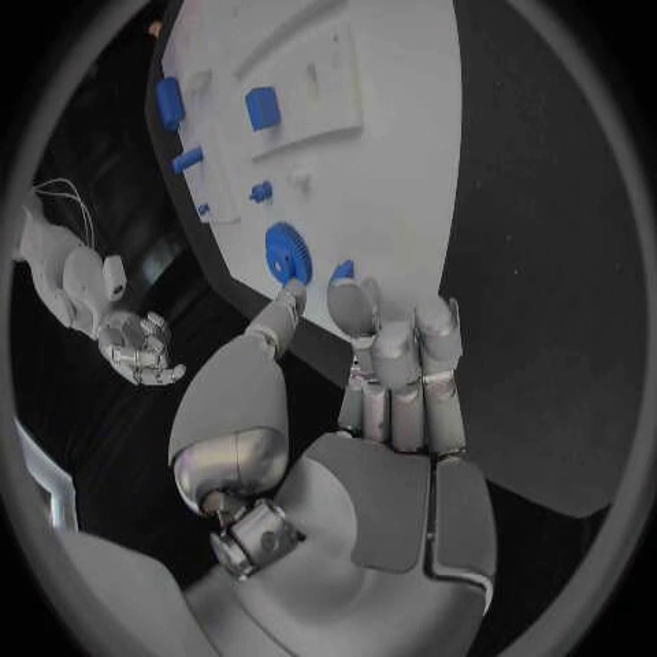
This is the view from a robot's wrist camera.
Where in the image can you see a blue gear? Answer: 289,253
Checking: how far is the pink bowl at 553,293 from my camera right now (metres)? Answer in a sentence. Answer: I can't tell, because I don't see any pink bowl.
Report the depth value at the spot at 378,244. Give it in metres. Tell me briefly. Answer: 0.125 m.
